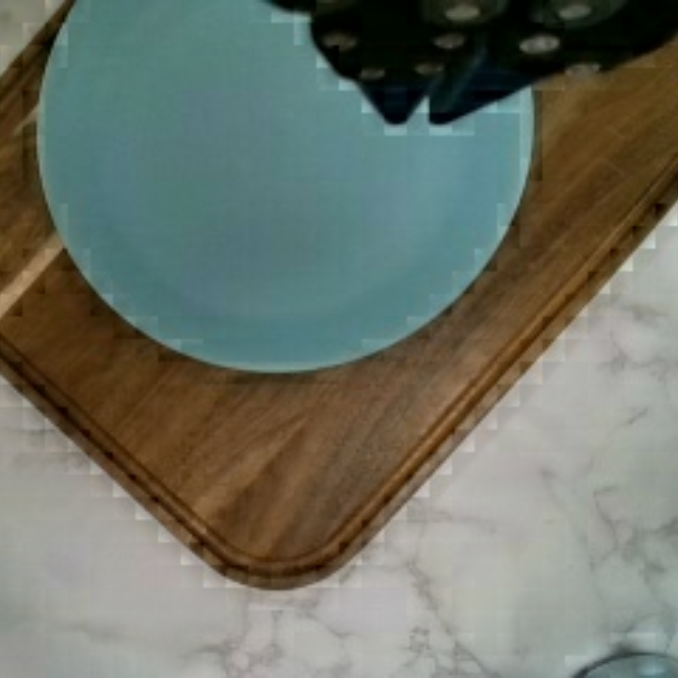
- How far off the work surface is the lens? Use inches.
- 18.5 inches.
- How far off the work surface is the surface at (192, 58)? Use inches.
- 0.8 inches.
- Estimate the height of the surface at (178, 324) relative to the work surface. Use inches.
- 1.1 inches.
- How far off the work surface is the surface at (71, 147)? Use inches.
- 1.1 inches.
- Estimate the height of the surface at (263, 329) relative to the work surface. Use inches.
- 1.0 inches.
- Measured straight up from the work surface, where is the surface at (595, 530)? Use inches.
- 0.0 inches.
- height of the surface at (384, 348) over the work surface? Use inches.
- 1.4 inches.
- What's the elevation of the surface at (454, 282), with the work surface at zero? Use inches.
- 1.3 inches.
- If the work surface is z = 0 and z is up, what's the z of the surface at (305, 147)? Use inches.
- 0.7 inches.
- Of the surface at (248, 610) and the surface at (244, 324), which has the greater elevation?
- The surface at (244, 324).
